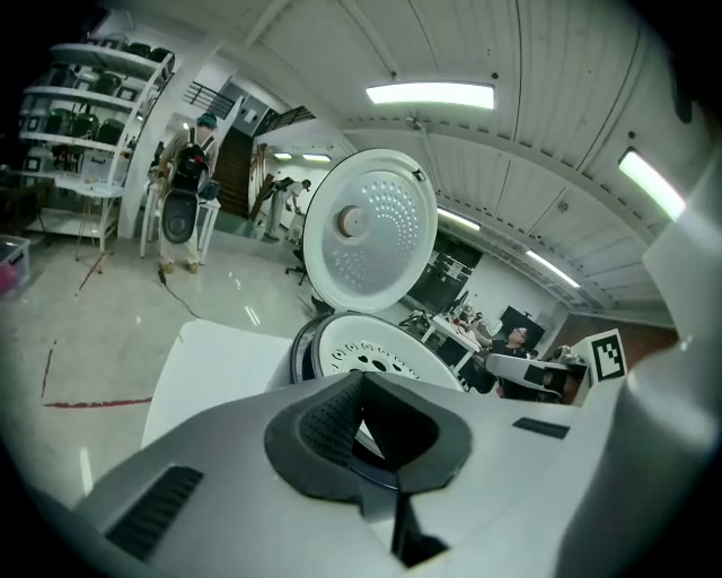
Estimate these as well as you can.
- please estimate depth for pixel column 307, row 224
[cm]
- The camera is 18.4 cm from pixel column 307, row 224.
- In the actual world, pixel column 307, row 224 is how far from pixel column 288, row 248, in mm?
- Best guess: 4040 mm.
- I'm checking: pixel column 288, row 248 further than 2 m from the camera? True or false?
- true
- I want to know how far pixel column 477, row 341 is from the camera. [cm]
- I'd say 182.1 cm.
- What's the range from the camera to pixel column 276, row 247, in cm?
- I'd estimate 347.1 cm.
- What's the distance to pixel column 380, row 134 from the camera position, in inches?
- It's 91.1 in away.
